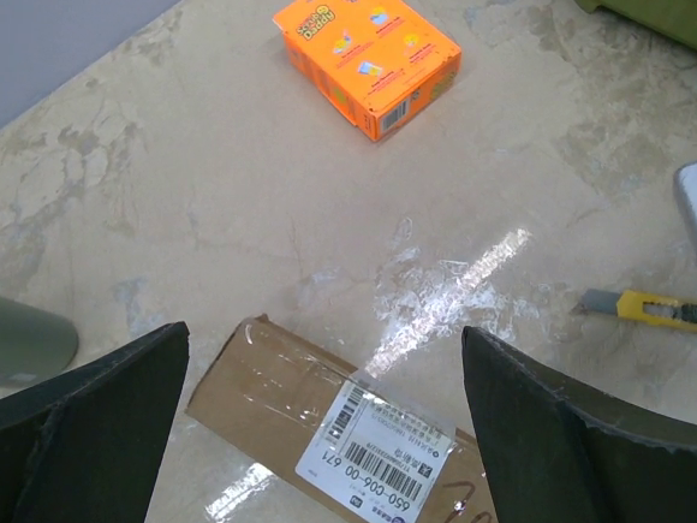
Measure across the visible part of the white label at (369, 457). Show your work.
True size ~ 7.5 cm
Opposite edges: (319, 428), (430, 492)
Size in pixels = sqrt((430 - 319)**2 + (492 - 428)**2) = 128 px
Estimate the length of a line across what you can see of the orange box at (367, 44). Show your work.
True size ~ 10.9 cm
Opposite edges: (321, 91), (406, 6)
Size in pixels = sqrt((406 - 321)**2 + (91 - 6)**2) = 120 px
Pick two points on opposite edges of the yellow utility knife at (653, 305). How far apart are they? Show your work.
True size ~ 2.3 cm
Opposite edges: (650, 323), (655, 295)
Size in pixels = sqrt((655 - 650)**2 + (323 - 295)**2) = 28 px
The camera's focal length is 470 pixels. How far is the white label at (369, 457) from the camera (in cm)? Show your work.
Distance = focal length * true size / size in pixels = 470 * 7.5 / 128 = 27.5 cm
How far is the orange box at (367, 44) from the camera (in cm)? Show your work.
Distance = focal length * true size / size in pixels = 470 * 10.9 / 120 = 42.7 cm
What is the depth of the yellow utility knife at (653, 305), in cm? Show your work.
Distance = focal length * true size / size in pixels = 470 * 2.3 / 28 = 38.6 cm
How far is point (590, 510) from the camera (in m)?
0.072
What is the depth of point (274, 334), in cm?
31.3
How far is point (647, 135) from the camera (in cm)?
41.1
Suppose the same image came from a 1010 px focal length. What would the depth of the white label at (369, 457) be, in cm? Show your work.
Distance = focal length * true size / size in pixels = 1010 * 7.5 / 128 = 59.2 cm
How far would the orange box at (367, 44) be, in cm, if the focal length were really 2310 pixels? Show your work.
Distance = focal length * true size / size in pixels = 2310 * 10.9 / 120 = 209.8 cm
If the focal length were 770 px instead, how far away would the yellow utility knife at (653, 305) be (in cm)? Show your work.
Distance = focal length * true size / size in pixels = 770 * 2.3 / 28 = 63.2 cm
